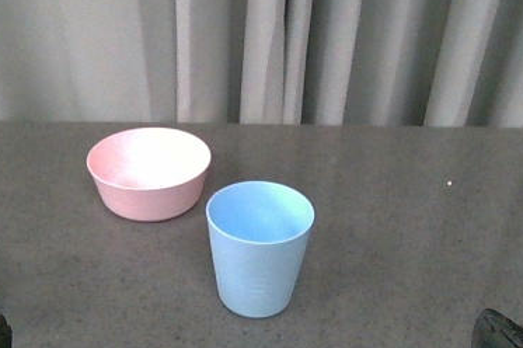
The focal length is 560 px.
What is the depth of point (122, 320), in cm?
42.2
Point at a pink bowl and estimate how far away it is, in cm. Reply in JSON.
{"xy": [147, 170], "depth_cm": 59.4}
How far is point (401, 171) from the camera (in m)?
0.603
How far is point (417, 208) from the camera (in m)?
0.543
